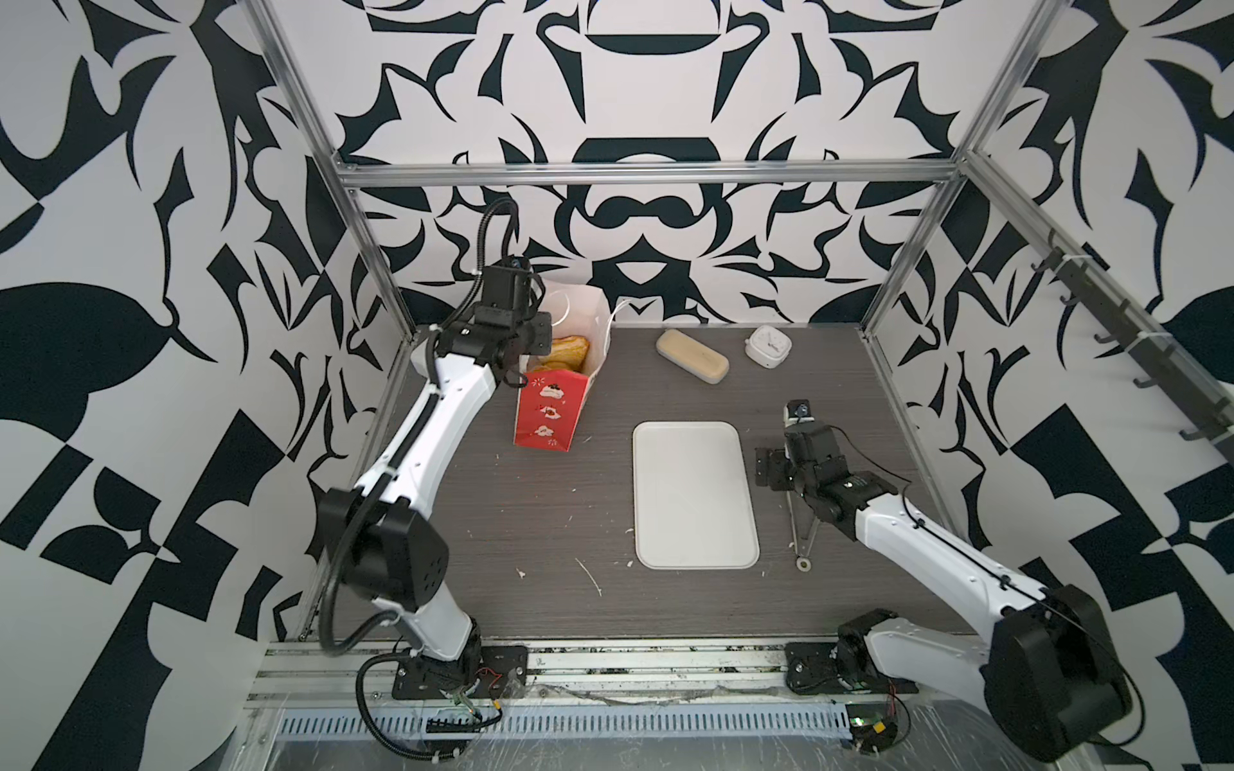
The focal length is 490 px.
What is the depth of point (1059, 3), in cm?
73.8
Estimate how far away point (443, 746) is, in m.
0.685
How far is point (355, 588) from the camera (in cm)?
47.5
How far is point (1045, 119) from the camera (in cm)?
78.7
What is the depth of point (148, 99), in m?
0.585
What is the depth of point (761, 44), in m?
0.798
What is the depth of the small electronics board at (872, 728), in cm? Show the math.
Real size: about 6.9 cm
Opposite edges: (848, 728), (897, 728)
Size in pixels = 897 - 848 = 49 px
Distance from the camera = focal length * real size / size in pixels = 490 * 6.9 / 49 = 69.0 cm
